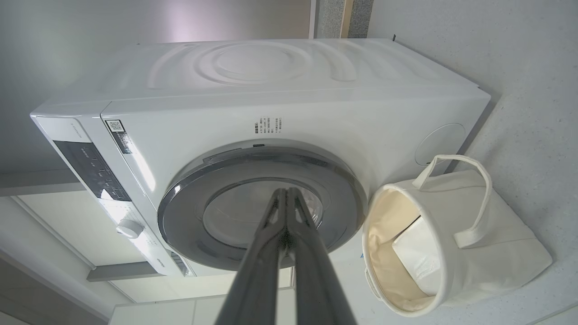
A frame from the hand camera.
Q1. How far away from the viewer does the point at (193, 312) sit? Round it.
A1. 151 cm from the camera.

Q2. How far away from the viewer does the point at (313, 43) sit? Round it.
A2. 64 cm from the camera.

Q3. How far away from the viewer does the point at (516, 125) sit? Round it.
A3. 39 cm from the camera.

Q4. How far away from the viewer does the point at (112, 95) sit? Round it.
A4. 38 cm from the camera.

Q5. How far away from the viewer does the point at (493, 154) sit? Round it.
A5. 44 cm from the camera.

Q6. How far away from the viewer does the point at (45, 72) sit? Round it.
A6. 104 cm from the camera.

